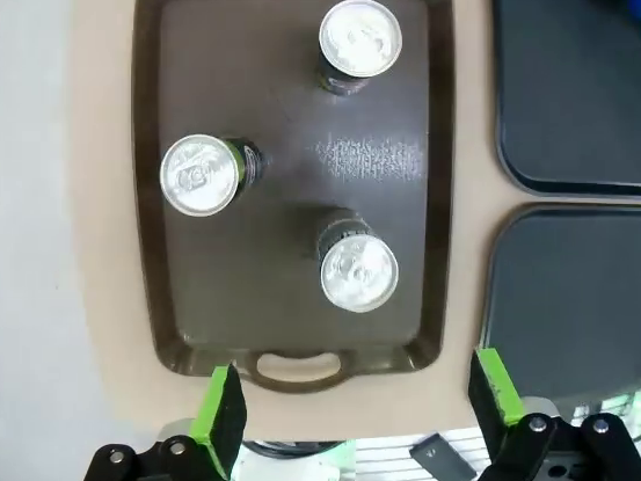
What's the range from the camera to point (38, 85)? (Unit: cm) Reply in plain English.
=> The range from the camera to point (38, 85) is 34.6 centimetres.
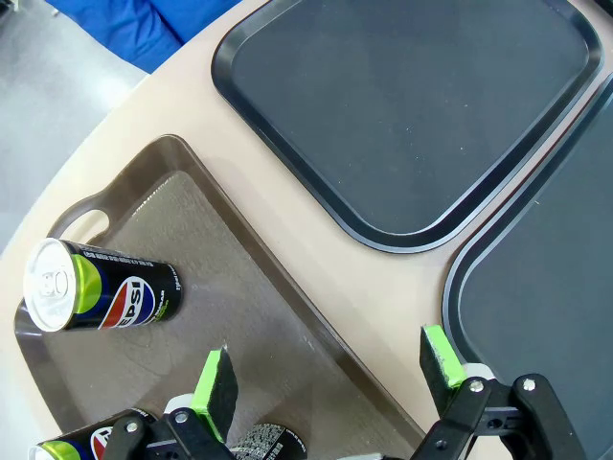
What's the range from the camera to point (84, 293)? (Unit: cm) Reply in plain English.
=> The range from the camera to point (84, 293) is 15.0 centimetres.
